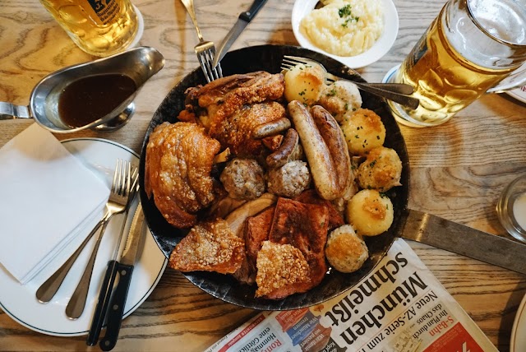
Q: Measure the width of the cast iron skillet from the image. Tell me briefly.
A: Around 0.313 m across.
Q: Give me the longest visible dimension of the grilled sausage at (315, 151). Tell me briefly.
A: 0.119 m end to end.
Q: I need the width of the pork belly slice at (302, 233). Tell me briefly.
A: Close to 0.065 m.
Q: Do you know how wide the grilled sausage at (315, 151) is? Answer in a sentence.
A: I'd put it at 0.027 m.
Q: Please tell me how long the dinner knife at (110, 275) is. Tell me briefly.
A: Approximately 0.207 m.
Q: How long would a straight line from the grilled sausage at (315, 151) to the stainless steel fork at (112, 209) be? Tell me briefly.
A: About 0.261 m apart.
